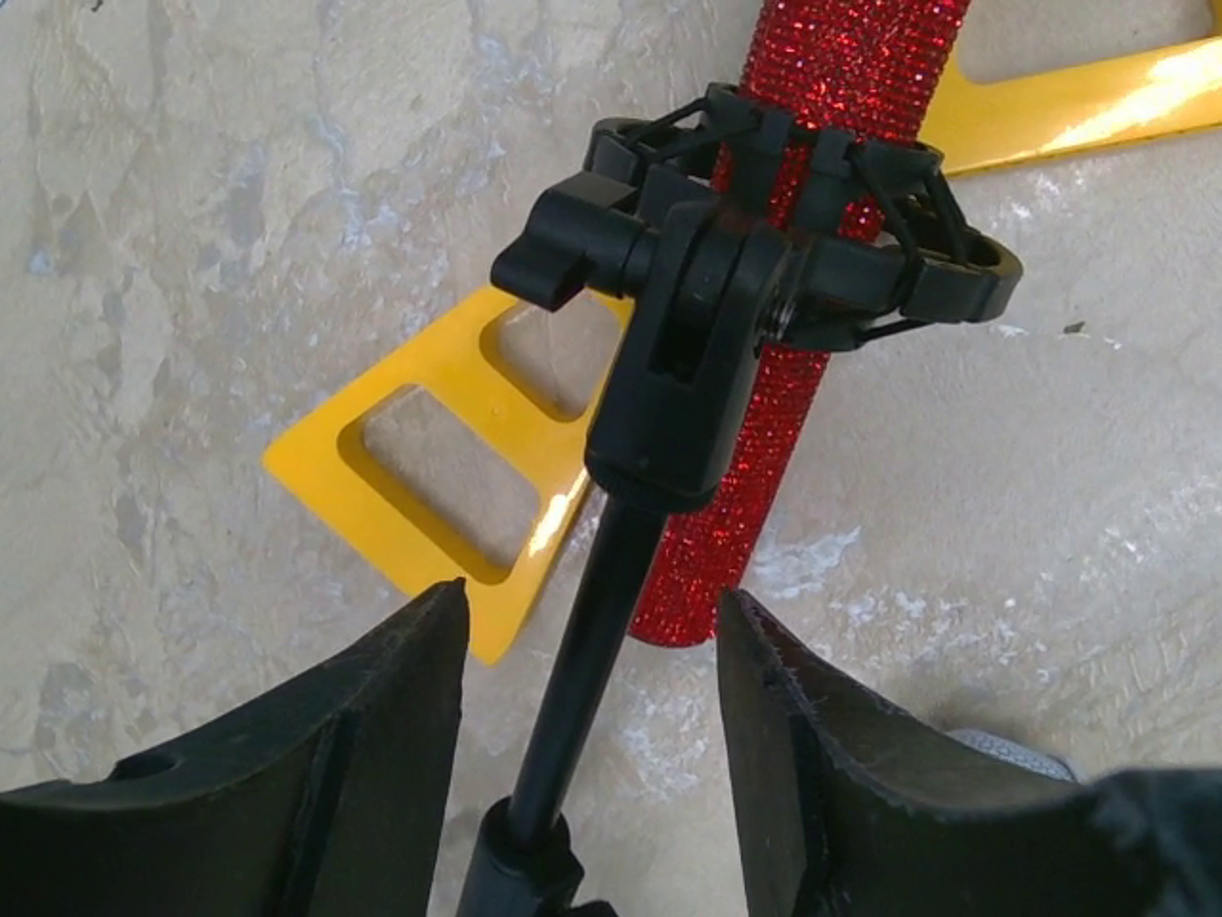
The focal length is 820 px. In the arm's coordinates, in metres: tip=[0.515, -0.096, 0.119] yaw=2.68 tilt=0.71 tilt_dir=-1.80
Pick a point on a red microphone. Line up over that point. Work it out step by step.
Red microphone: pixel (850, 56)
Where the gripper would land: (590, 600)
Offset right in the picture ≈ 0.043 m
Offset up in the picture ≈ 0.100 m
Picture right, in the arm's axes = (cos(yaw), sin(yaw)) = (cos(2.68), sin(2.68)) = (-0.895, 0.445)
Picture up, in the arm's axes = (-sin(yaw), cos(yaw)) = (-0.445, -0.895)
Move = offset right · picture right + offset up · picture up = 0.043 · (-0.895, 0.445) + 0.100 · (-0.445, -0.895) = (-0.083, -0.070) m
Goal = tip + move = (0.515, -0.096) + (-0.083, -0.070) = (0.432, -0.166) m
Length of the move = √((-0.083)² + (-0.070)²) = 0.109 m
Lined up before the move (within 0.02 m)? 0.109 ≥ 0.02, so no
